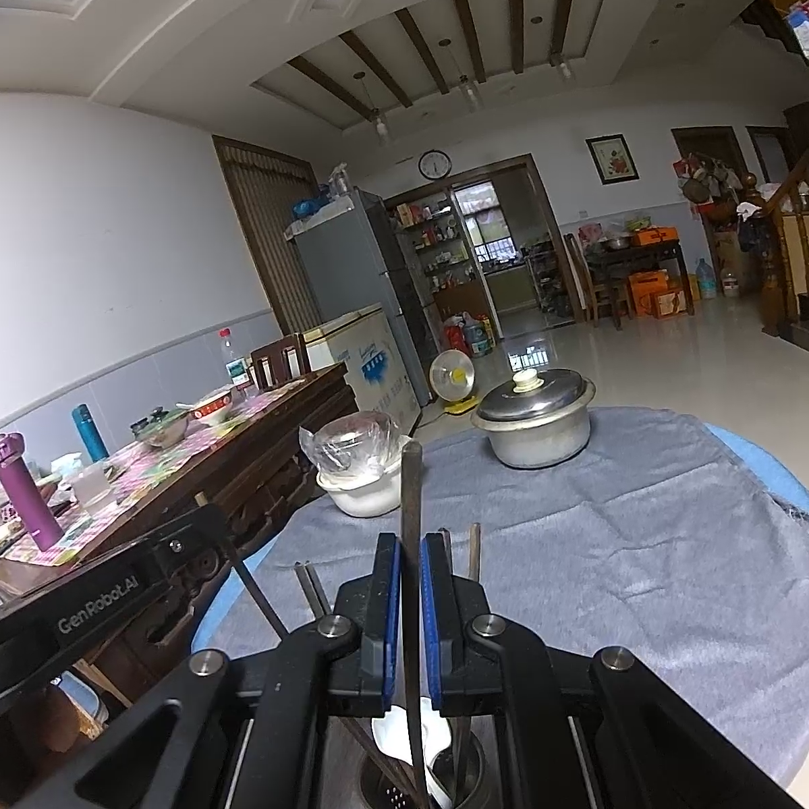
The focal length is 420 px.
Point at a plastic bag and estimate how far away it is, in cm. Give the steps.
Pixel: (357, 445)
Edges: (311, 461), (400, 436)
Span in pixels = sqrt((400 - 311)**2 + (461 - 436)**2) = 92 px
Actual span ~ 15.3 cm
Depth = focal length * actual span / span in pixels = 420 * 15.3 / 92 = 69.8 cm
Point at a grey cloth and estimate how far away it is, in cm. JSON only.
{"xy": [654, 546], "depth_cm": 39.6}
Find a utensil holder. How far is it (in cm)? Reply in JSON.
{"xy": [376, 787], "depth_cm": 19.0}
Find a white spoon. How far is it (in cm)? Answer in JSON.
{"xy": [391, 729], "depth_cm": 19.9}
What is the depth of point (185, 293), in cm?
187.8
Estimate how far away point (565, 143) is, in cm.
347.6
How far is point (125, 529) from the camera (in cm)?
47.4
